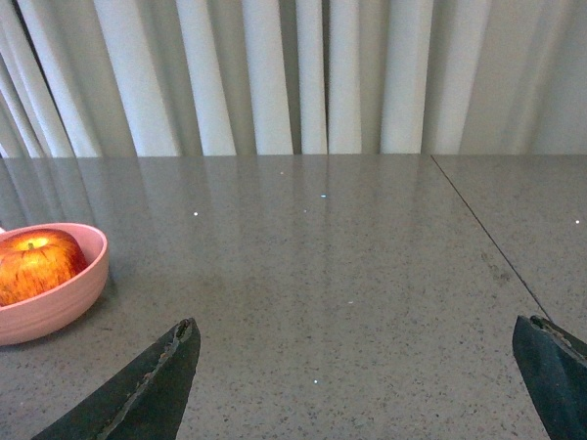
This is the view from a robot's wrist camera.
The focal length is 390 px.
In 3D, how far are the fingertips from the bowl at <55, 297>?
28.3 centimetres
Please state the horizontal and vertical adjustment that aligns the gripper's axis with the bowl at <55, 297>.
20.6 centimetres left, 11.6 centimetres down
